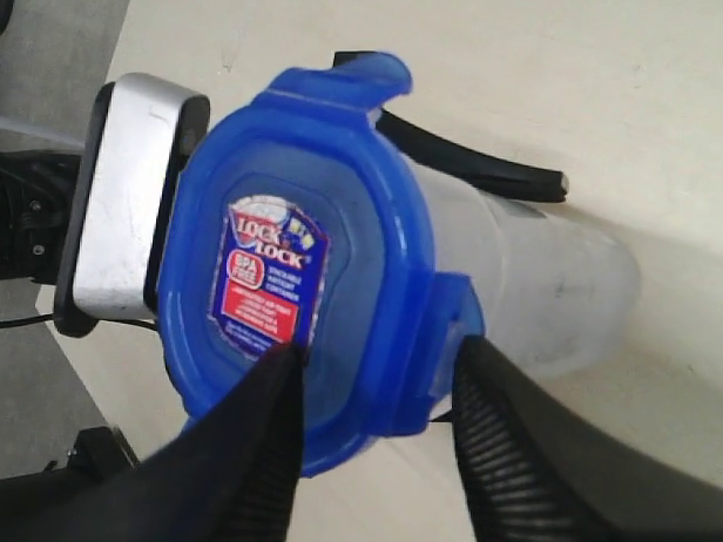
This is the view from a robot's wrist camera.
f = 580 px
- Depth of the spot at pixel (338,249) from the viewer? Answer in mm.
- Roughly 117 mm from the viewpoint.
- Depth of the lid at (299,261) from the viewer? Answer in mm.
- Roughly 123 mm from the viewpoint.
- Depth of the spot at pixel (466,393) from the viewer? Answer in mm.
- Roughly 108 mm from the viewpoint.
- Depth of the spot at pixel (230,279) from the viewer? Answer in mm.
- Roughly 138 mm from the viewpoint.
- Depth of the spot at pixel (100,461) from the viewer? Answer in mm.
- Roughly 482 mm from the viewpoint.
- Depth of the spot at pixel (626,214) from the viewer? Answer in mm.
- Roughly 253 mm from the viewpoint.
